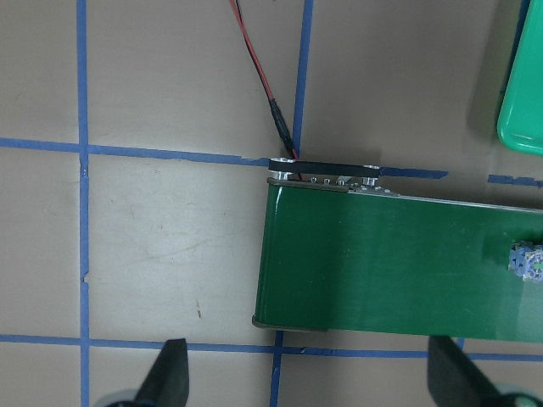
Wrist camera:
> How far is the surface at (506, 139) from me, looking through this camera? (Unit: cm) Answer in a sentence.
The distance from the camera to the surface at (506, 139) is 44.1cm.
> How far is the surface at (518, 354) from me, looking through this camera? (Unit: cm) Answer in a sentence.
The camera's distance to the surface at (518, 354) comes out to 52.6cm.
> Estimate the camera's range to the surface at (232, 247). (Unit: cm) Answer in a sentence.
The distance from the camera to the surface at (232, 247) is 47.3cm.
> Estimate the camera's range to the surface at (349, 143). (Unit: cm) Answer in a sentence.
From the viewpoint of this photo, the surface at (349, 143) is 45.8cm away.
